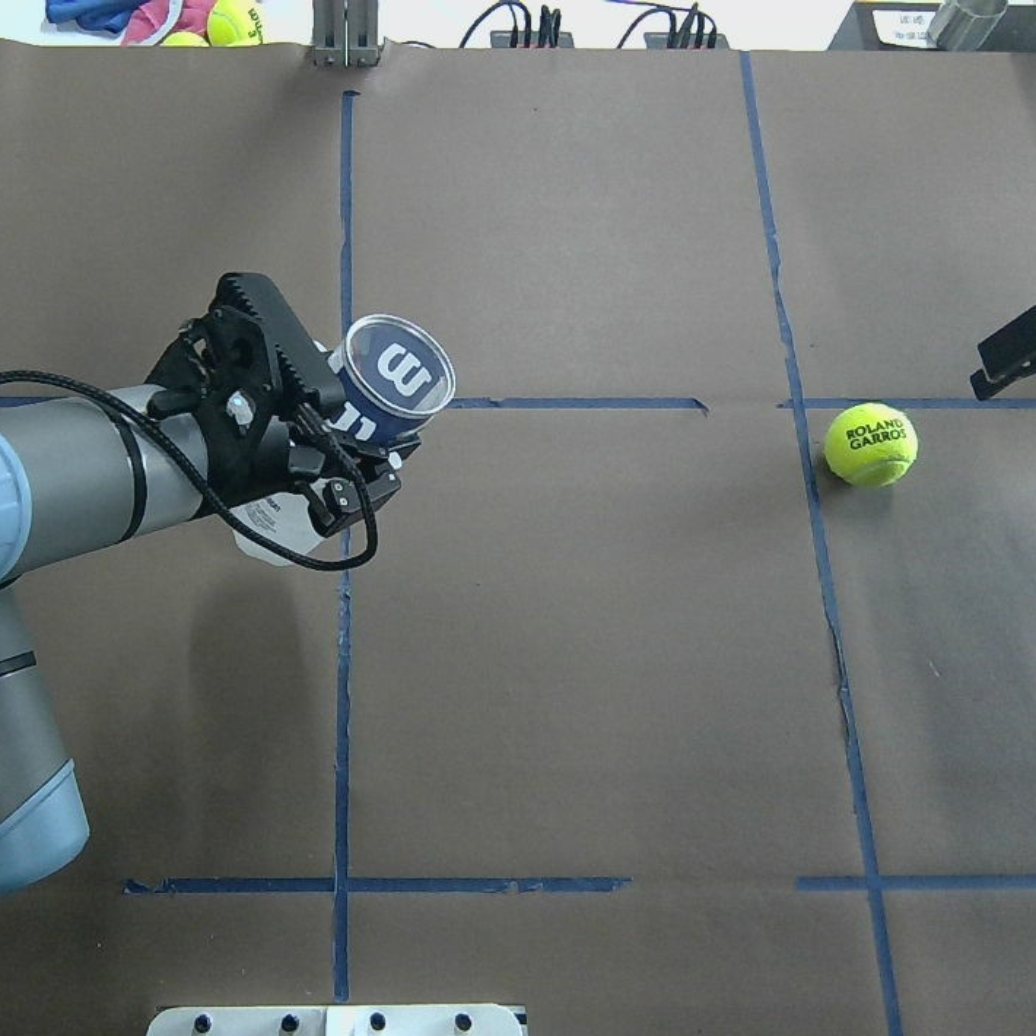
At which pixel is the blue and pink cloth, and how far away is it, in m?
(139, 19), 1.168 m
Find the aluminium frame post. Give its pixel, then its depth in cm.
(346, 32), 99.2 cm
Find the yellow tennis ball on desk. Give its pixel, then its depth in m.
(228, 22), 1.116 m
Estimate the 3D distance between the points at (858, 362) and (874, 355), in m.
0.019
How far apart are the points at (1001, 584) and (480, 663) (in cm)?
43.9
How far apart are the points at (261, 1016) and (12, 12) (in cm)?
111.2
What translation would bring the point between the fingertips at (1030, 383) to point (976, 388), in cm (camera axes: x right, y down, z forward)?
-5.3, 0.7, -2.0
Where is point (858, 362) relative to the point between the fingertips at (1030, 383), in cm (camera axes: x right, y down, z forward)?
-6.5, -3.7, 13.8
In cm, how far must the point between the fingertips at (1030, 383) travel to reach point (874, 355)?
15.8
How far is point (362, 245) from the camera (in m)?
0.954
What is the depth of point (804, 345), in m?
0.925
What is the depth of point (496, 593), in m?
0.837
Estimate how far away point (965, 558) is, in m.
0.853
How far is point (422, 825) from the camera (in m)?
0.769
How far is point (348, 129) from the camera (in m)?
1.000
